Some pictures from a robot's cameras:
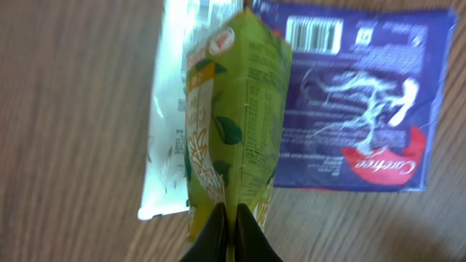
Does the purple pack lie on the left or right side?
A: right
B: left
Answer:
A
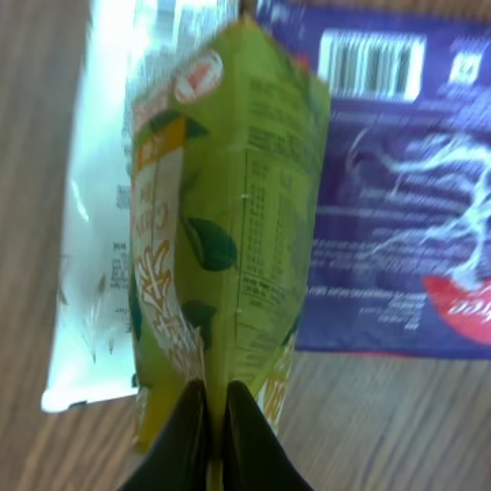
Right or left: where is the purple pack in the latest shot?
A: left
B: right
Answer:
B
